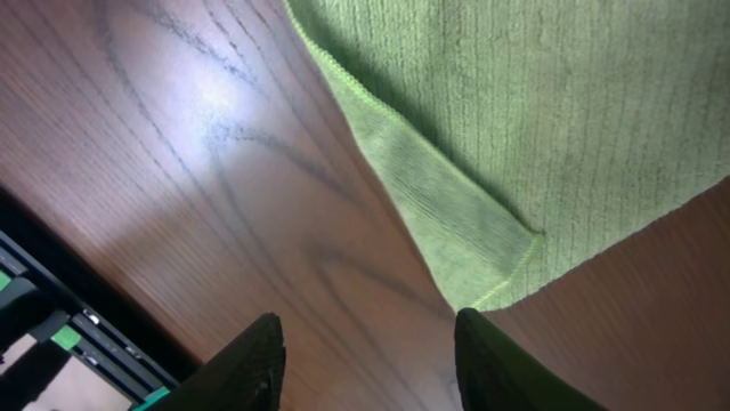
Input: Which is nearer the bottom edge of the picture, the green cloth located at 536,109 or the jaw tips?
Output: the jaw tips
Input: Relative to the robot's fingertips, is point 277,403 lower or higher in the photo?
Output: lower
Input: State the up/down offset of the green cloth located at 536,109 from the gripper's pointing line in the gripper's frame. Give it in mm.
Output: up by 37
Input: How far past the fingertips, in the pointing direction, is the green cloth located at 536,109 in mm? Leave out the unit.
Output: 123
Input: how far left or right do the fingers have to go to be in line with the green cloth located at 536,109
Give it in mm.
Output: right by 90
